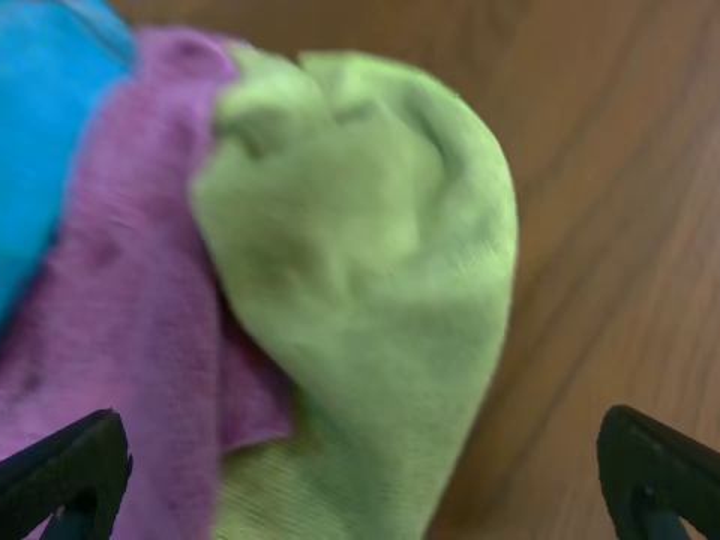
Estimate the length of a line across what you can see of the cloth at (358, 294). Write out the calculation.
Real size: about 9.7 cm
Endpoints: (227, 294), (510, 294)
Apparent size = 510 - 227 = 283 px
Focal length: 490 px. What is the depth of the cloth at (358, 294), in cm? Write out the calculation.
Depth = focal length * real size / apparent size = 490 * 9.7 / 283 = 16.8 cm
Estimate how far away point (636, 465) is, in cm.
8.1
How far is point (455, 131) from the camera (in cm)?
19.0
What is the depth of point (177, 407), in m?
0.149
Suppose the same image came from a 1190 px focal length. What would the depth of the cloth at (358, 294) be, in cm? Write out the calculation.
Depth = focal length * real size / apparent size = 1190 * 9.7 / 283 = 40.8 cm
